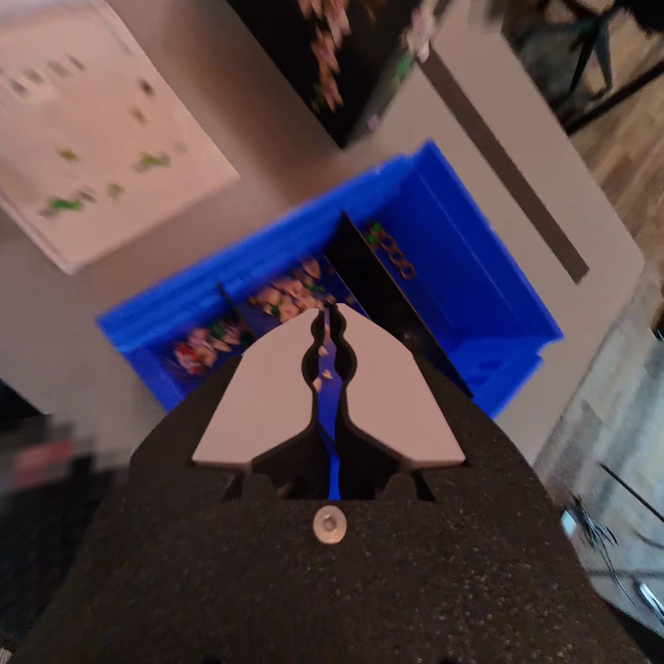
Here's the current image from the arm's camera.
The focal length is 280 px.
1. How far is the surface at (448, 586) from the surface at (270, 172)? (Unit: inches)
13.3 inches.
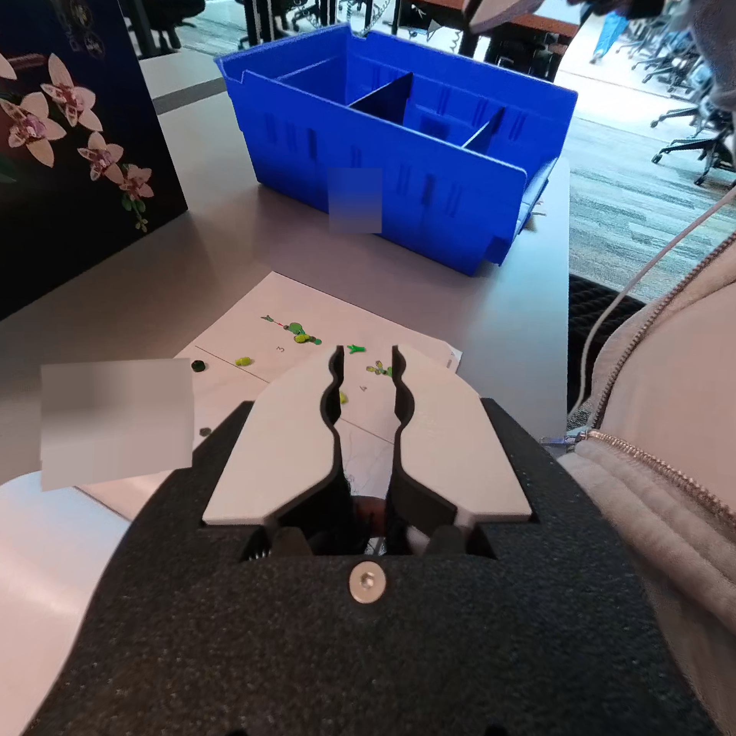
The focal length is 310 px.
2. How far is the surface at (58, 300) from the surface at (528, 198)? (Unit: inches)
15.6 inches.
